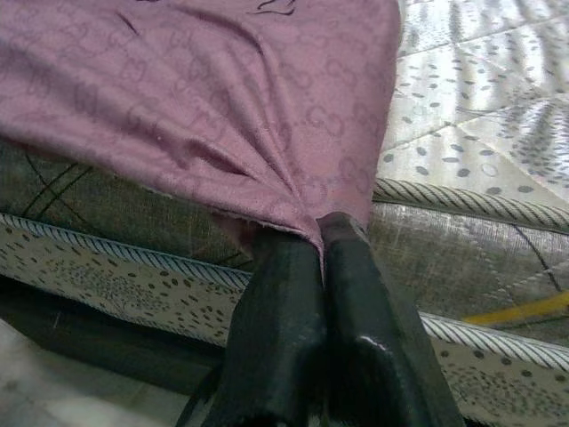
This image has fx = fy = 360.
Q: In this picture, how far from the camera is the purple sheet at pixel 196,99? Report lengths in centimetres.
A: 14.0 cm.
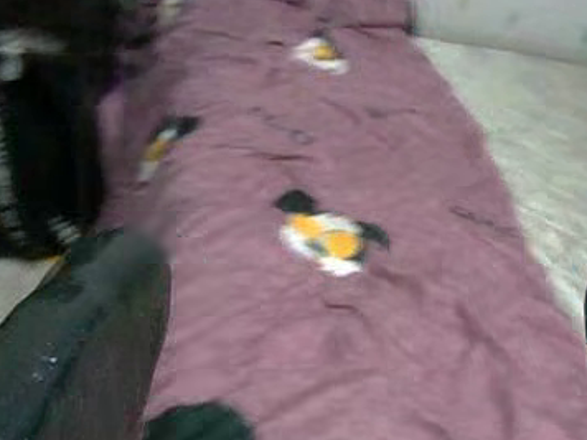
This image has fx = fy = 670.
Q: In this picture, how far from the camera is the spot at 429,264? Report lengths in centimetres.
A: 70.0 cm.
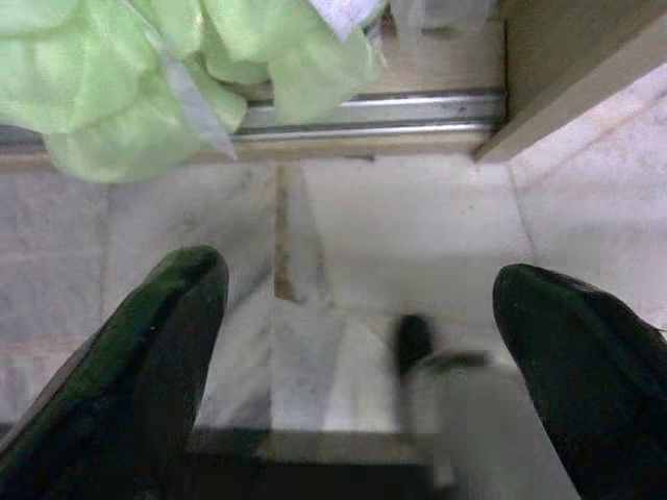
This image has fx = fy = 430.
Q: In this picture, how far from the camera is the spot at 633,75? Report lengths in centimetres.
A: 32.9 cm.
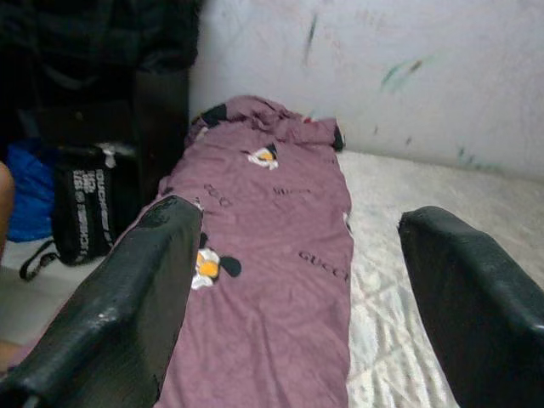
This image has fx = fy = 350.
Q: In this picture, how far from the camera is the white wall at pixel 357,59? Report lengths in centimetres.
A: 109.0 cm.
